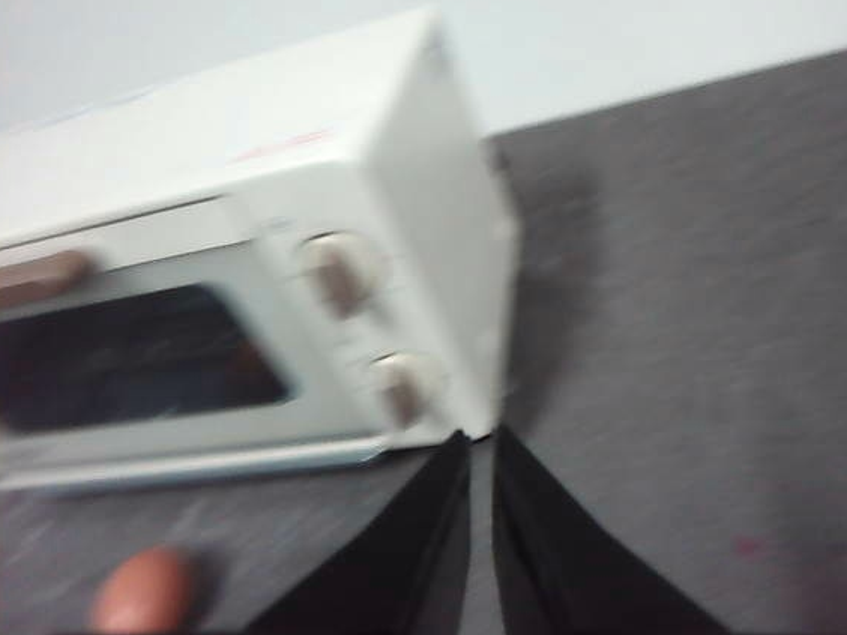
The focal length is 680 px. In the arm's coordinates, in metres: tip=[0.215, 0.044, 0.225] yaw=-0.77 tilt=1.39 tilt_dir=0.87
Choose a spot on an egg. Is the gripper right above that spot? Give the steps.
Egg: pixel (143, 592)
Spot straight below the gripper: below the image
Gap right in the image ≈ -0.240 m
Gap up in the image ≈ 0.123 m
Image right, in the arm's axes = (cos(yaw), sin(yaw)) = (cos(-0.77), sin(-0.77)) = (0.718, -0.696)
Image up, in the arm's axes = (-sin(yaw), cos(yaw)) = (0.696, 0.718)
Move = gap right · image right + gap up · image up = -0.240 · (0.718, -0.696) + 0.123 · (0.696, 0.718) = (-0.087, 0.255) m
New position = tip + move = (0.215, 0.044) + (-0.087, 0.255) = (0.128, 0.299) m
Length of the move = √((-0.087)² + 0.255²) = 0.269 m
Lined up (within 0.02 m)? 0.269 ≥ 0.02, so no
